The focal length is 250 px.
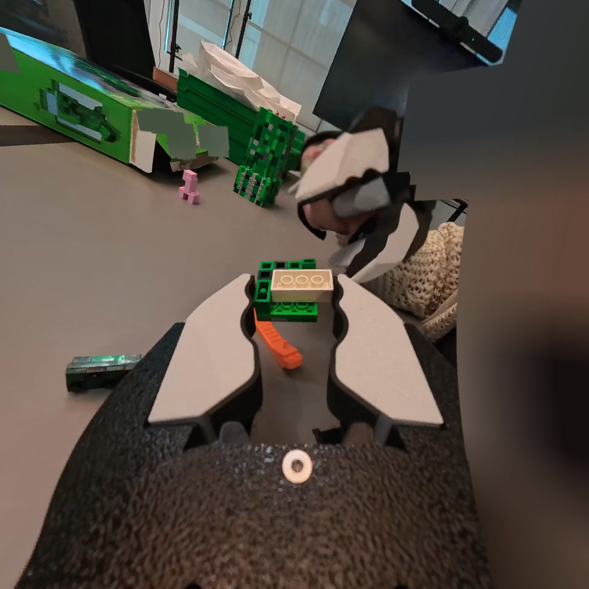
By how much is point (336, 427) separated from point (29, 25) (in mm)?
4184

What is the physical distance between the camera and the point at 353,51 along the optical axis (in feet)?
7.21

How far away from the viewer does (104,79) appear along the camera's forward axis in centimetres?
38.6

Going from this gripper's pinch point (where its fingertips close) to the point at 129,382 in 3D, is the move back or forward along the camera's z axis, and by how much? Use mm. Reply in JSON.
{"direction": "back", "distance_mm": 74}

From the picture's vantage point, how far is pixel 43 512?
97 mm

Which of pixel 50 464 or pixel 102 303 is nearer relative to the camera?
pixel 50 464

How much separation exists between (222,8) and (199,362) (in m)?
4.78

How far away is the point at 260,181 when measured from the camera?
45.1cm

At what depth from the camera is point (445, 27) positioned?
2.04m

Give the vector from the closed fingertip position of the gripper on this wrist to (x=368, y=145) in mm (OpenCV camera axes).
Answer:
(46, -83, 9)

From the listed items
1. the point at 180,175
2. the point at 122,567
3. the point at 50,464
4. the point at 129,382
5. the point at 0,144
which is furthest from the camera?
the point at 180,175

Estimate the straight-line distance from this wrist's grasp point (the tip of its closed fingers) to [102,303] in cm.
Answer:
14.3

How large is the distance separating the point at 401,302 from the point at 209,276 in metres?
0.27

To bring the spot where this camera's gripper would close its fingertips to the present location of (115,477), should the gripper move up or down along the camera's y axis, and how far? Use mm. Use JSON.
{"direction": "down", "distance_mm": 47}

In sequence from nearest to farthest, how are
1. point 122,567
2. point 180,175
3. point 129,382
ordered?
point 122,567 < point 129,382 < point 180,175

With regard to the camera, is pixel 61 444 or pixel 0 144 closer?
pixel 61 444

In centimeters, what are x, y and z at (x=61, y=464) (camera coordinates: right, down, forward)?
(-10.2, 7.5, 10.9)

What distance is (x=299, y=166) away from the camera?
77.7 centimetres

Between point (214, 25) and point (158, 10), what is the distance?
657mm

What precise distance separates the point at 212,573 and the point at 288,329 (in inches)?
8.02

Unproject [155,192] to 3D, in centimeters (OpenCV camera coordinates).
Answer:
(-19.1, -14.0, 33.9)

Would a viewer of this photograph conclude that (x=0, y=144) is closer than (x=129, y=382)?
No

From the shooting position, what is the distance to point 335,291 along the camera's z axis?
4.80 inches

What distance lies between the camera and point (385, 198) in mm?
191

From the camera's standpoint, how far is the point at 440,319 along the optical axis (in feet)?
1.09

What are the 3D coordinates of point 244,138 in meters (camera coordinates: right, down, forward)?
(-0.121, -0.378, 0.599)

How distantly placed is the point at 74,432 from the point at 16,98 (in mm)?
476
